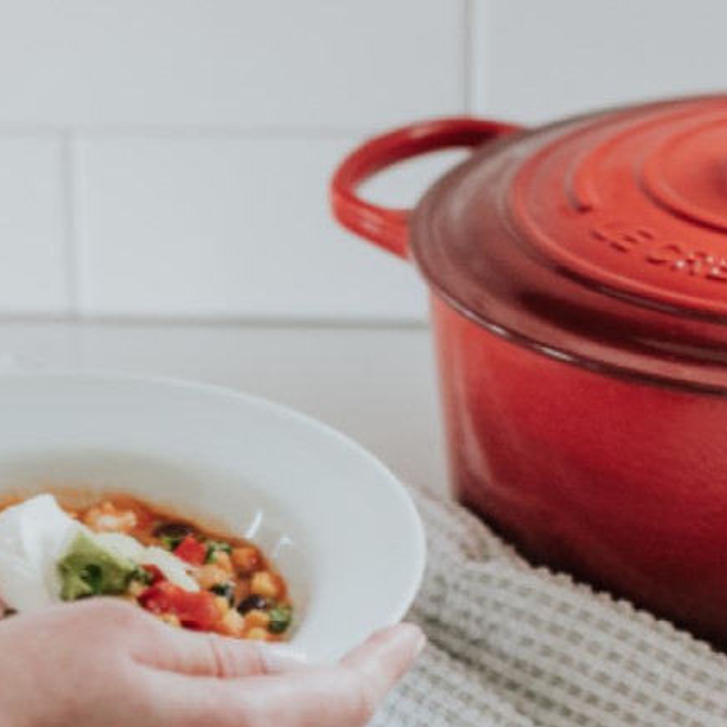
<question>depth of the red pot handle near x=395, y=154</question>
<answer>About 87.6cm.</answer>
